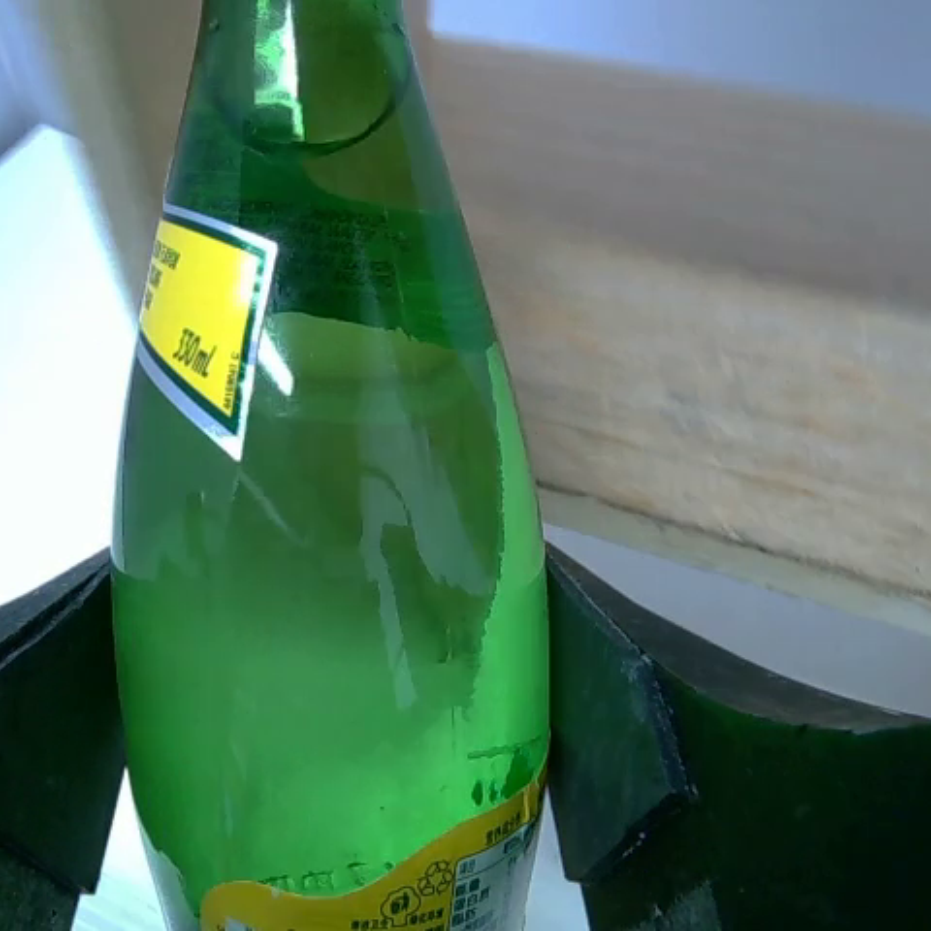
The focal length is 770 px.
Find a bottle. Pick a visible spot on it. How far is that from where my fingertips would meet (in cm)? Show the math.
Where the fingertips would meet: pixel (337, 556), depth ≈ 14.9 cm
Bottle: pixel (330, 590), depth ≈ 8.4 cm
Forward = object depth - fingertip depth = 8.4 - 14.9 = -6.5 cm
Right of the fingertips ≈ 0.2 cm
Down from the fingertips ≈ -0.4 cm
Total distance = √(forward² + right² + down²) = √((-6.5)² + 0.2² + (-0.4)²) = 6.5 cm
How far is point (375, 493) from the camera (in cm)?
8.4
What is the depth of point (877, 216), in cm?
23.5
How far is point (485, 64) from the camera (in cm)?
29.1
